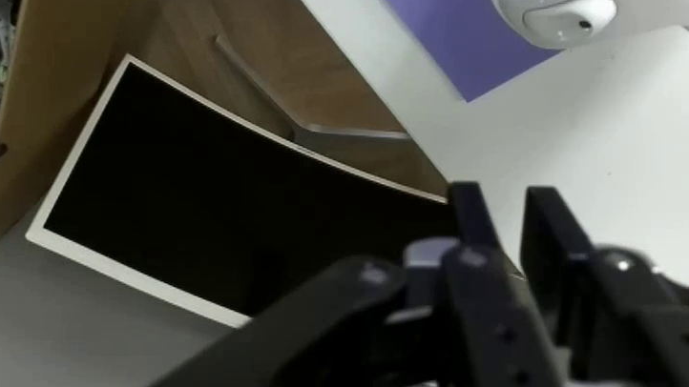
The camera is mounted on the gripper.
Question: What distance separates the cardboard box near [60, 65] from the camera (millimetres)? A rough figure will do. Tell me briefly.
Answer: The cardboard box near [60, 65] sits about 906 millimeters away.

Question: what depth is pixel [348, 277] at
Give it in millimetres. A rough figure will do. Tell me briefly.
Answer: Pixel [348, 277] sits about 119 millimeters away.

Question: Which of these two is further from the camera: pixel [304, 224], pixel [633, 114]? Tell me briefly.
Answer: The farther one is pixel [304, 224].

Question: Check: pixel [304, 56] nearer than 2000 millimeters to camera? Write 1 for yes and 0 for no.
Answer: 1

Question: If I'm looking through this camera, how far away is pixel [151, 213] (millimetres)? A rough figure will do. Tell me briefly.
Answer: It's about 1033 millimeters away.

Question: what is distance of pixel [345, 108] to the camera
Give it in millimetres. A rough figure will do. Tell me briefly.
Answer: 1385 millimeters or so.

